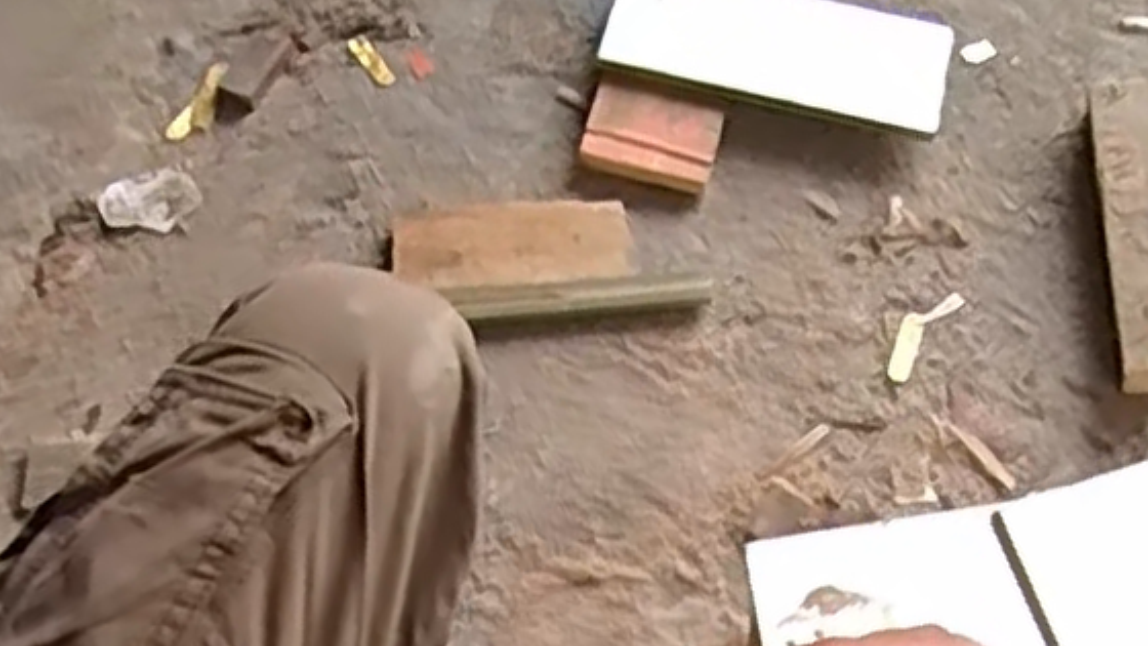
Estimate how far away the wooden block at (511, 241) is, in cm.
95.0
